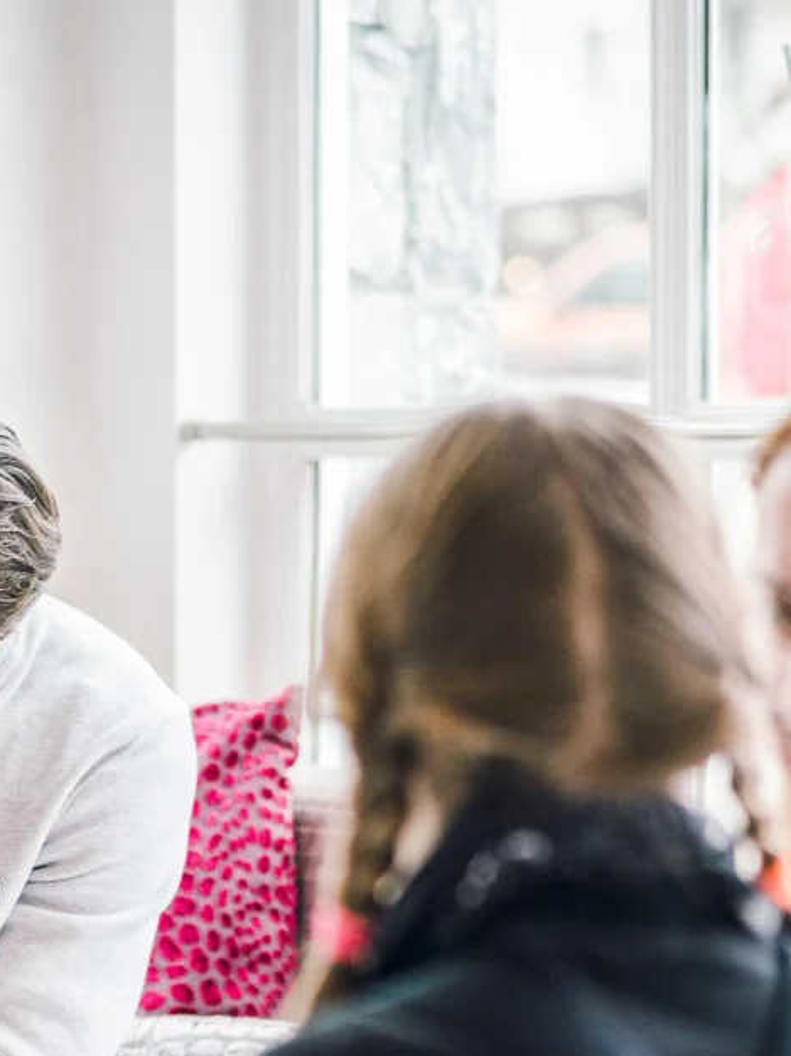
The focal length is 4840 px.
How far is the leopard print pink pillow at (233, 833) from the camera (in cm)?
507.9
